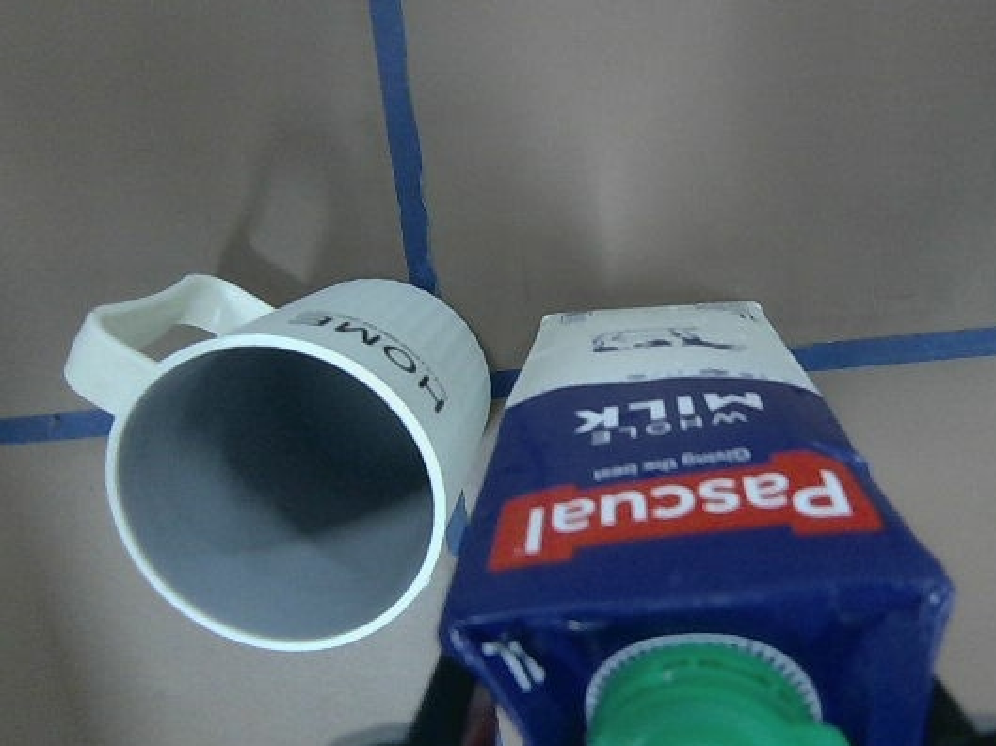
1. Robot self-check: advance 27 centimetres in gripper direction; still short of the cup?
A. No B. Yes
A. No
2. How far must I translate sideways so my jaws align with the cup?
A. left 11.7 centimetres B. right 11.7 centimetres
A. left 11.7 centimetres
